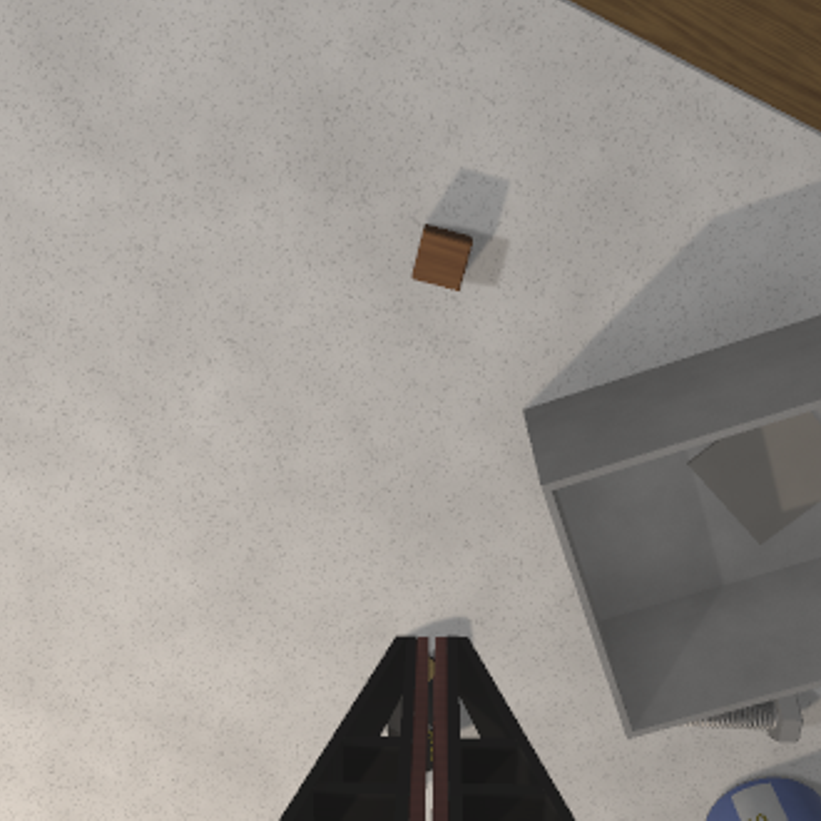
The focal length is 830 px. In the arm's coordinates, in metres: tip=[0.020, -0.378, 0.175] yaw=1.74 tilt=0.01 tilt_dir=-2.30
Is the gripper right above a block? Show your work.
Block: at (441, 257)
Spot straight below the gripper: (442, 282)
Offset right in the image ≈ -0.001 m
Offset up in the image ≈ 0.011 m
Image right, in the arm's axes = (cos(yaw), sin(yaw)) = (cos(1.74), sin(1.74)) = (-0.168, 0.986)
Image up, in the arm's axes = (-sin(yaw), cos(yaw)) = (-0.986, -0.168)
Move = offset right · image right + offset up · image up = -0.001 · (-0.168, 0.986) + 0.011 · (-0.986, -0.168) = (-0.011, -0.003) m
Goal = tip + move = (0.020, -0.378) + (-0.011, -0.003) = (0.009, -0.381) m
Length of the move = √((-0.011)² + (-0.003)²) = 0.011 m
Lined up (within 0.02 m)? 0.011 < 0.02, so yes
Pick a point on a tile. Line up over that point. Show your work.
Tile: at (774, 471)
Spot straight below the gripper: (442, 282)
Offset right in the image ≈ 0.171 m
Offset up in the image ≈ -0.097 m
Image right, in the arm's axes = (cos(yaw), sin(yaw)) = (cos(1.74), sin(1.74)) = (-0.168, 0.986)
Image up, in the arm's axes = (-sin(yaw), cos(yaw)) = (-0.986, -0.168)
Move = offset right · image right + offset up · image up = 0.171 · (-0.168, 0.986) + (-0.097) · (-0.986, -0.168) = (0.067, 0.185) m
Goal = tip + move = (0.020, -0.378) + (0.067, 0.185) = (0.087, -0.193) m
Length of the move = √(0.067² + 0.185²) = 0.197 m
Lined up before the move (within 0.02 m)? 0.197 ≥ 0.02, so no
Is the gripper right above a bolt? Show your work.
Bolt: at (765, 715)
Spot straight below the gripper: (442, 282)
Offset right in the image ≈ 0.182 m
Offset up in the image ≈ -0.237 m
Image right, in the arm's axes = (cos(yaw), sin(yaw)) = (cos(1.74), sin(1.74)) = (-0.168, 0.986)
Image up, in the arm's axes = (-sin(yaw), cos(yaw)) = (-0.986, -0.168)
Move = offset right · image right + offset up · image up = 0.182 · (-0.168, 0.986) + (-0.237) · (-0.986, -0.168) = (0.203, 0.219) m
Goal = tip + move = (0.020, -0.378) + (0.203, 0.219) = (0.223, -0.159) m
Length of the move = √(0.203² + 0.219²) = 0.299 m
Lined up (within 0.02 m)? 0.299 ≥ 0.02, so no
